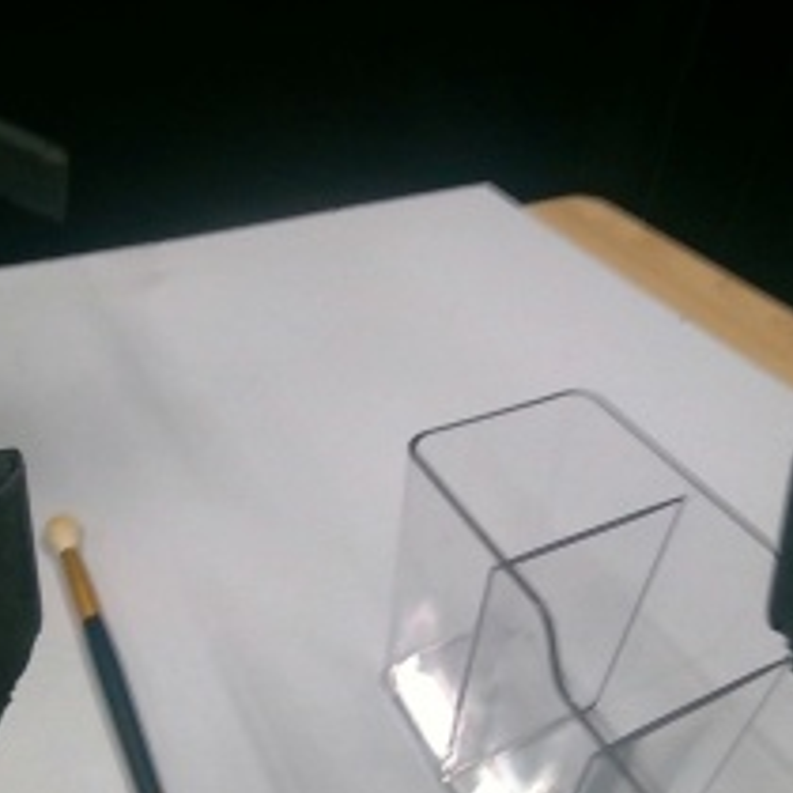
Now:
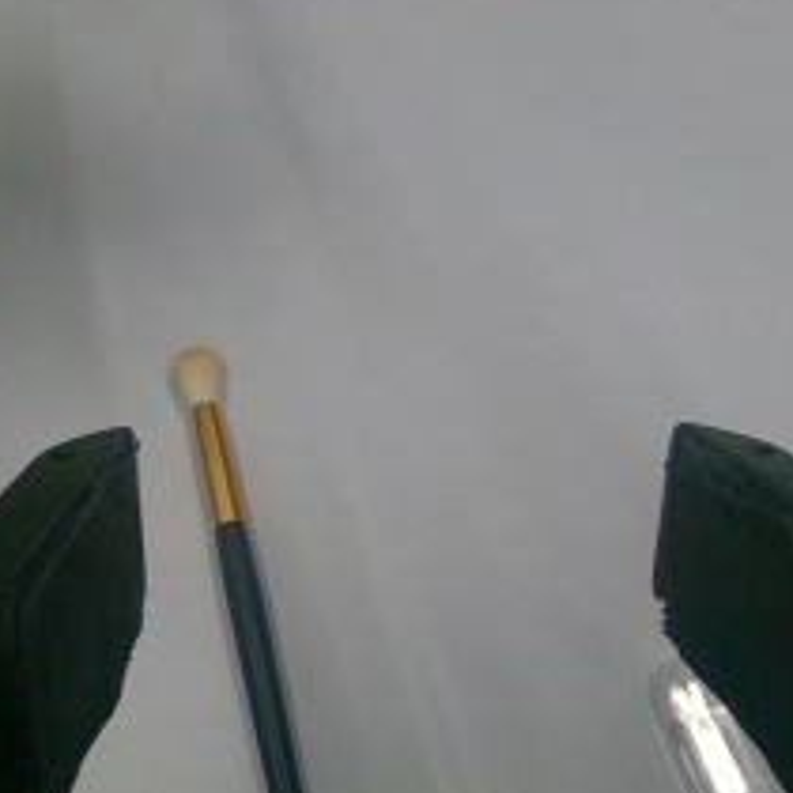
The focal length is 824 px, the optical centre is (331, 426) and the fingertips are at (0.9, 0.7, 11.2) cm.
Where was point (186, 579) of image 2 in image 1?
[60, 656]
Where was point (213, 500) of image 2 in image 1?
[78, 605]
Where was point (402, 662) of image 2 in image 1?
[219, 691]
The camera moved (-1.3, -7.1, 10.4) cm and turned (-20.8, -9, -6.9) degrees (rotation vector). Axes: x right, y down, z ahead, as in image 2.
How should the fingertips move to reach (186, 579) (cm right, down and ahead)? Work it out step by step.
Match in image 1: (60, 656)
Lens distortion: small
Without the rotation = (60, 656) rotated by (20.8, 9, 6.9) degrees = (197, 324)
Disparity in y = 324 - 579 = -255 px
Pixels from centre = 324 - 426 = -102 px
Depth = (focal length * move down - pixels from centre * move ahead) / disparity = (824 * (-7.1) - (-102) * 10.4) / (-255) = (-5850.4 - (-1060.8)) / (-255) = -4789.6 / (-255) = 18.8 cm
Right of the camera = (x - centre x) * depth / focal length = (186 - 331) * 18.8 / 824 = -3.3 cm
Down from the camera = (y - centre y) * depth / focal length = (579 - 426) * 18.8 / 824 = 3.5 cm
From the fingertips = (right, down, depth) - fingertips = (-3.3, 3.5, 18.8) - (0.9, 0.7, 11.2) = (-4.2, 2.8, 7.6) cm
Between the fingers? no
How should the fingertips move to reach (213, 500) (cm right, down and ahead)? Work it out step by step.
Match in image 1: (78, 605)
Lens distortion: small
Without the rotation = (78, 605) rotated by (20.8, 9, 6.9) degrees = (215, 279)
Disparity in y = 279 - 500 = -221 px
Pixels from centre = 279 - 426 = -147 px
Depth = (focal length * move down - pixels from centre * move ahead) / disparity = (824 * (-7.1) - (-147) * 10.4) / (-221) = (-5850.4 - (-1528.8)) / (-221) = -4321.6 / (-221) = 19.6 cm
Right of the camera = (x - centre x) * depth / focal length = (213 - 331) * 19.6 / 824 = -2.8 cm
Down from the camera = (y - centre y) * depth / focal length = (500 - 426) * 19.6 / 824 = 1.8 cm
From the fingertips = (right, down, depth) - fingertips = (-2.8, 1.8, 19.6) - (0.9, 0.7, 11.2) = (-3.7, 1.1, 8.4) cm
Between the fingers? no
